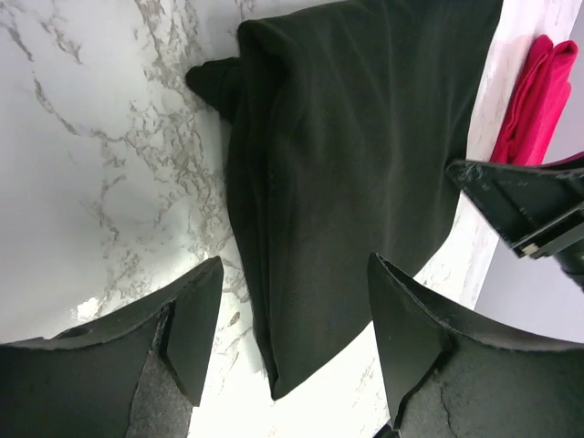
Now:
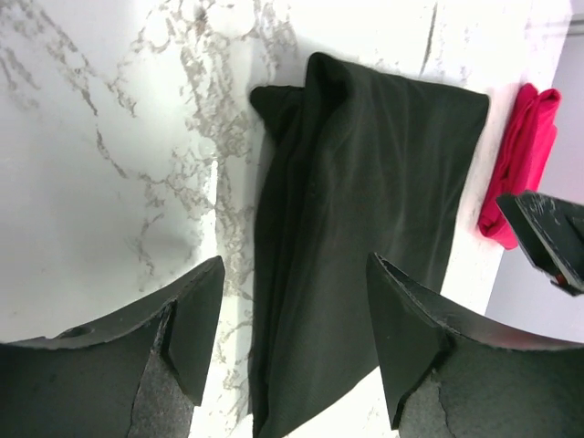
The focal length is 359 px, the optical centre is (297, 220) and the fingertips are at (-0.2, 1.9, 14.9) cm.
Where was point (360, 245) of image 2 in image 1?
[346, 211]
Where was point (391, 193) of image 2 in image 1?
[375, 147]
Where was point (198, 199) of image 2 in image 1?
[165, 159]
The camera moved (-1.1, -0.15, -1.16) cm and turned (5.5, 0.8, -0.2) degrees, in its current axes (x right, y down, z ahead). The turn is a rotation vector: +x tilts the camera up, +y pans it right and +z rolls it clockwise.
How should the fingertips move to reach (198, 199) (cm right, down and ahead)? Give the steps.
Same point in image 1: (165, 159)
Lens distortion: small
With the camera's turn undone = (165, 159) rotated by (-5.5, -0.8, 0.2) degrees = (161, 193)
Shift in x = 161 - 198 = -37 px
Pixels from centre = 161 - 297 = -136 px
Depth = (focal length × move right - pixels from centre × move ahead) / shift = (359 × (-1.1) - (-136) × (-1.16)) / (-37) = (-394.9 - 157.76) / (-37) = -552.66 / (-37) = 14.9 cm
Right of the camera = (x - centre x) × depth / focal length = (198 - 297) × 14.9 / 359 = -4.1 cm
Down from the camera = (y - centre y) × depth / focal length = (199 - 220) × 14.9 / 359 = -0.9 cm
From the fingertips = (right, down, depth) - fingertips = (-4.1, -0.9, 14.9) - (-0.2, 1.9, 14.9) = (-3.9, -2.8, 0.0) cm
Is that point where the fingertips would close? no
